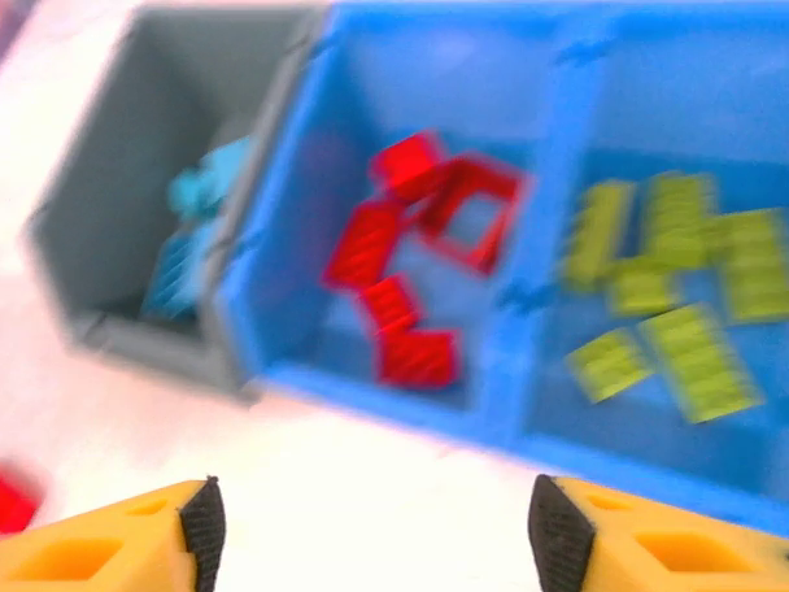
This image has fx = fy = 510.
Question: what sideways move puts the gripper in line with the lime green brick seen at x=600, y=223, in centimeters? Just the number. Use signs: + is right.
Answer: +13.6

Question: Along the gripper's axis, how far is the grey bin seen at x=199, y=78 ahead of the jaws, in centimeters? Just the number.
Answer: 38.0

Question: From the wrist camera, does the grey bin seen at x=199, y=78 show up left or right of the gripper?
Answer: left

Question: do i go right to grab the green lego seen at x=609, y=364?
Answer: yes

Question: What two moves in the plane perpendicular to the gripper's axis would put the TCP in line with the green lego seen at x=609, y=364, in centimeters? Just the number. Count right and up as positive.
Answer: +13.6, -8.2

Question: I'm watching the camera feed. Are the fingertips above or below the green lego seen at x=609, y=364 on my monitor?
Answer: below

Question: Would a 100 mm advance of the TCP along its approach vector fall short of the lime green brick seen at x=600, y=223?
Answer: yes

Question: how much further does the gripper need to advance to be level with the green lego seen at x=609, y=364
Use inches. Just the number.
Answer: 7.1

